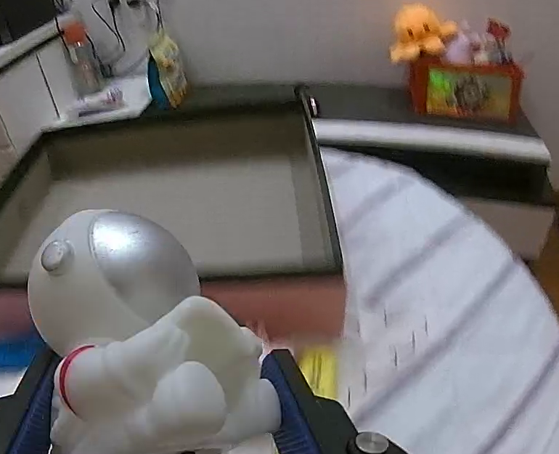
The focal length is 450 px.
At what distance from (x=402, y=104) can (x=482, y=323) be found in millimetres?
1064

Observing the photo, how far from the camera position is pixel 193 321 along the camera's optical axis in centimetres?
9.2

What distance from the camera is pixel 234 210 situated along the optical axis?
0.375 m

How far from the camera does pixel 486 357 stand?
0.253 m

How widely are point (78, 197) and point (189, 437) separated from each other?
37.4 centimetres

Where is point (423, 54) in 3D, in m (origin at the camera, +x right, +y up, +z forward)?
(0.407, 0.452, 1.100)

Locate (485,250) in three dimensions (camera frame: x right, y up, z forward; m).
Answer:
(0.163, -0.016, 0.325)

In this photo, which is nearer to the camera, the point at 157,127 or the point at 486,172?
the point at 157,127

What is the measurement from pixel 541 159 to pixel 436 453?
1.047 m

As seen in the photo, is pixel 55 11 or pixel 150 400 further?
pixel 55 11

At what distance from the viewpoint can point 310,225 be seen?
0.347 meters

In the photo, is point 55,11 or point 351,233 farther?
point 55,11

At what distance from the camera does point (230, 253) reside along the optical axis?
1.090 ft

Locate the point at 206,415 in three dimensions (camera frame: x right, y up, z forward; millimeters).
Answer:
(-13, -37, 83)

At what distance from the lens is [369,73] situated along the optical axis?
1344 millimetres

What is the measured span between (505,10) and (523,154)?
47.7cm

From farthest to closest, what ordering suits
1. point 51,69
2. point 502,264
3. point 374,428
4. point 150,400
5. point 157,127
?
point 51,69 → point 157,127 → point 502,264 → point 374,428 → point 150,400

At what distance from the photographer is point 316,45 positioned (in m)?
1.317

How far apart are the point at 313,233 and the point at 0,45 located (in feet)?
4.071

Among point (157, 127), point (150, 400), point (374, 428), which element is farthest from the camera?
point (157, 127)

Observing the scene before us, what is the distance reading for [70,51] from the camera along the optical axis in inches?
50.12

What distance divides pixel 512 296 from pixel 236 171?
26.8cm

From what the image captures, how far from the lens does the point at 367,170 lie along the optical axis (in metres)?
0.414
